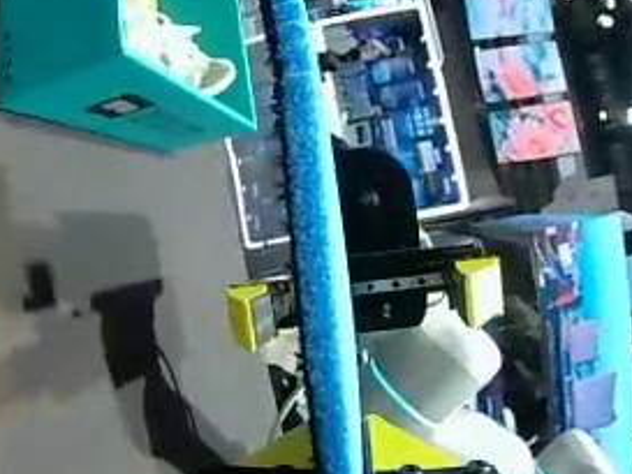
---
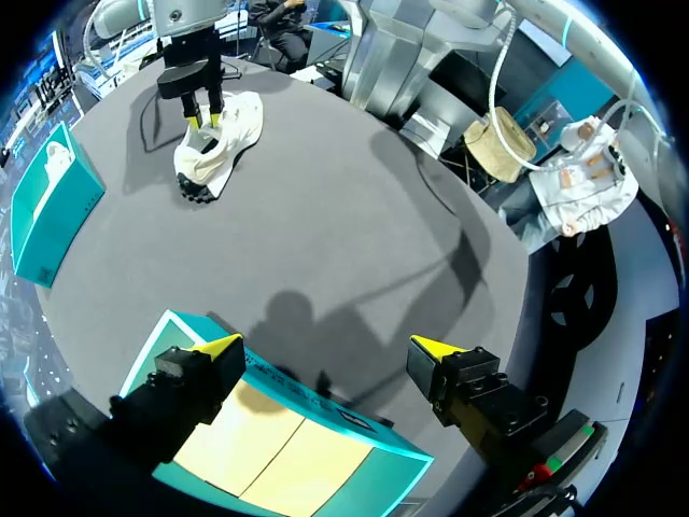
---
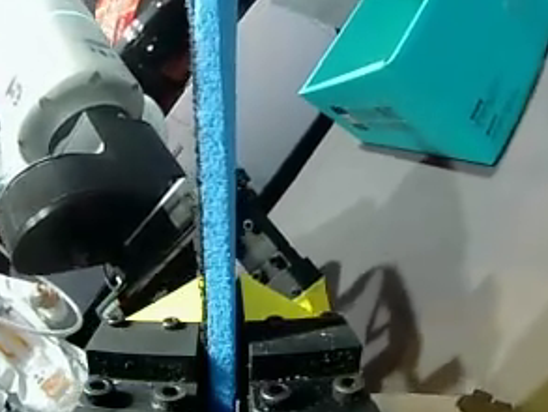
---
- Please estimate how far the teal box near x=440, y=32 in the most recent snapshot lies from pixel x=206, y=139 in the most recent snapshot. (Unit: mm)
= 285
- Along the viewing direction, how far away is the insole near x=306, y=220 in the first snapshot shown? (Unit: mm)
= 78
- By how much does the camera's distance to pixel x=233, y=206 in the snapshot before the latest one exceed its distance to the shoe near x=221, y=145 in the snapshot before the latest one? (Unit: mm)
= 61
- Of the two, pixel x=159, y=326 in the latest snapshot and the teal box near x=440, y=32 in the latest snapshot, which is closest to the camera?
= pixel x=159, y=326 in the latest snapshot
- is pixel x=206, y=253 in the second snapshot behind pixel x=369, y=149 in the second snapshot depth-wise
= no
